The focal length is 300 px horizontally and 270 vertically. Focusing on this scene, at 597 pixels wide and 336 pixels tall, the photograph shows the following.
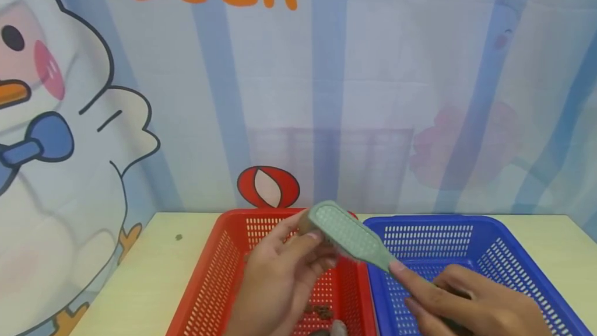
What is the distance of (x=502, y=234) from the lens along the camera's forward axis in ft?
1.70

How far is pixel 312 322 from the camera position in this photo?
19.00 inches

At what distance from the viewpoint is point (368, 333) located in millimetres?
378

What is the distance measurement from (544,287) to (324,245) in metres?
0.36

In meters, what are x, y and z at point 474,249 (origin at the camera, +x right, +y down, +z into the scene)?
(0.344, 0.176, 0.561)

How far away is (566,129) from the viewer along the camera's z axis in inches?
22.10

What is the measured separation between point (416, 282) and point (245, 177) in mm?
492

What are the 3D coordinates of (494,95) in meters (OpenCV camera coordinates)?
(0.364, -0.149, 0.540)

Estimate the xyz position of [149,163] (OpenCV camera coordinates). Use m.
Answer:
(-0.315, -0.009, 0.665)

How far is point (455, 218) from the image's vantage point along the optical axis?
544mm

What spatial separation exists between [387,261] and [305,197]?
1.445 feet

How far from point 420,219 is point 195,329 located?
1.353 ft

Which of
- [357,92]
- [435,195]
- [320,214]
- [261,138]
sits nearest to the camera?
[320,214]

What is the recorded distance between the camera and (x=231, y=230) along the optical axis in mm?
577

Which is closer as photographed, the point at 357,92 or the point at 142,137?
the point at 357,92

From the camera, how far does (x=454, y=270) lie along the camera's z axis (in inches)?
9.36

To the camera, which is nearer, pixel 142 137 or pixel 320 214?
pixel 320 214

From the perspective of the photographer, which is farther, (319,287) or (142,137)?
(142,137)

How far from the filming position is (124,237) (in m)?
0.63

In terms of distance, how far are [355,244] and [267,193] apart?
16.78 inches

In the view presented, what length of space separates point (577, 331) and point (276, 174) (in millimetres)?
555

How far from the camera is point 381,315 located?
0.40 meters

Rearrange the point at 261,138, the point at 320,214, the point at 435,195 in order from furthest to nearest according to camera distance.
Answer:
the point at 435,195 > the point at 261,138 > the point at 320,214
